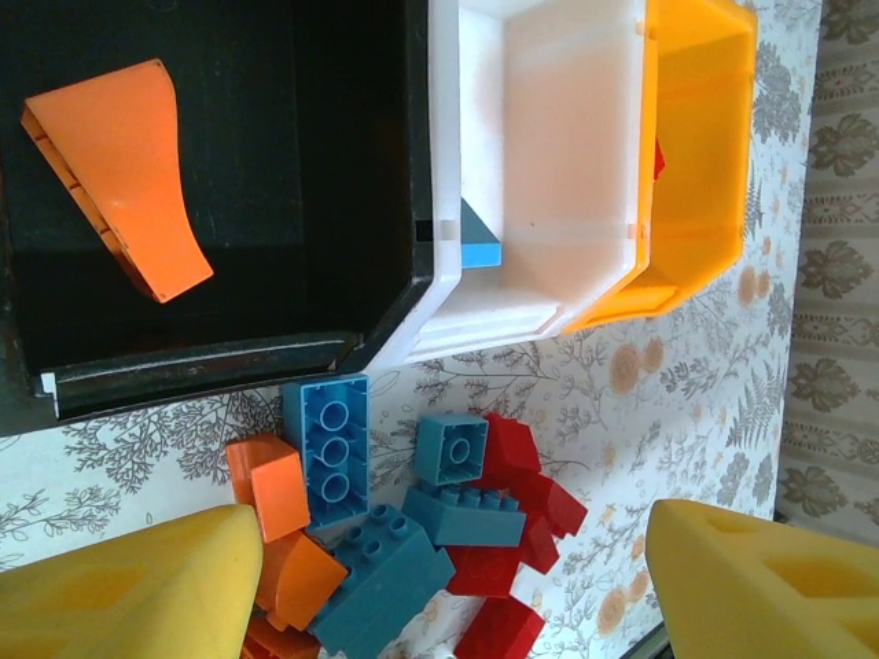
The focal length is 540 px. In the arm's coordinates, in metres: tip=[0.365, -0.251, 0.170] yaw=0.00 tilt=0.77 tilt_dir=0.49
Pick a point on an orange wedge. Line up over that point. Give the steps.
Orange wedge: at (117, 170)
Going straight down, the gripper lands at: (227, 403)
Gap right in the image: about -0.029 m
Gap up in the image: about 0.075 m
Image right, in the arm's axes = (cos(yaw), sin(yaw)) = (cos(0.00), sin(0.00)) = (1.000, 0.000)
Image up, in the arm's axes = (-sin(yaw), cos(yaw)) = (0.000, 1.000)
Move = gap right * image right + gap up * image up = -0.029 * (1.000, 0.000) + 0.075 * (0.000, 1.000) = (-0.029, 0.075) m
Target = tip + move = (0.365, -0.251) + (-0.029, 0.075) = (0.336, -0.176) m
Distance to move = sqrt((-0.029)^2 + 0.075^2) = 0.080 m
Lined up before the move (within 0.02 m)? 0.080 >= 0.02, so no
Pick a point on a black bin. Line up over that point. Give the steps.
Black bin: at (221, 345)
Going straight down, the gripper lands at: (227, 403)
Gap right in the image: about -0.004 m
Gap up in the image: about 0.022 m
Image right, in the arm's axes = (cos(yaw), sin(yaw)) = (cos(0.00), sin(0.00)) = (1.000, 0.000)
Image up, in the arm's axes = (-sin(yaw), cos(yaw)) = (0.000, 1.000)
Move = gap right * image right + gap up * image up = -0.004 * (1.000, 0.000) + 0.022 * (0.000, 1.000) = (-0.004, 0.022) m
Target = tip + move = (0.365, -0.251) + (-0.004, 0.022) = (0.361, -0.229) m
Distance to move = sqrt((-0.004)^2 + 0.022^2) = 0.022 m
Lined up before the move (within 0.02 m)? 0.022 >= 0.02, so no
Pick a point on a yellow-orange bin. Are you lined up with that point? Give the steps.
Yellow-orange bin: at (701, 137)
Going straight down, the gripper lands at: (227, 403)
Gap right in the image: about 0.282 m
Gap up in the image: about 0.122 m
Image right, in the arm's axes = (cos(yaw), sin(yaw)) = (cos(0.00), sin(0.00)) = (1.000, 0.000)
Image up, in the arm's axes = (-sin(yaw), cos(yaw)) = (0.000, 1.000)
Move = gap right * image right + gap up * image up = 0.282 * (1.000, 0.000) + 0.122 * (0.000, 1.000) = (0.282, 0.122) m
Target = tip + move = (0.365, -0.251) + (0.282, 0.122) = (0.647, -0.129) m
Distance to move = sqrt(0.282^2 + 0.122^2) = 0.307 m
Lined up (within 0.02 m)? 0.307 >= 0.02, so no
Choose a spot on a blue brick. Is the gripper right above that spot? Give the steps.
Blue brick: at (481, 247)
Going straight down, the gripper lands at: (227, 403)
Gap right in the image: about 0.101 m
Gap up in the image: about 0.053 m
Image right, in the arm's axes = (cos(yaw), sin(yaw)) = (cos(0.00), sin(0.00)) = (1.000, 0.000)
Image up, in the arm's axes = (-sin(yaw), cos(yaw)) = (0.000, 1.000)
Move = gap right * image right + gap up * image up = 0.101 * (1.000, 0.000) + 0.053 * (0.000, 1.000) = (0.101, 0.053) m
Target = tip + move = (0.365, -0.251) + (0.101, 0.053) = (0.466, -0.198) m
Distance to move = sqrt(0.101^2 + 0.053^2) = 0.114 m
Lined up (within 0.02 m)? 0.114 >= 0.02, so no
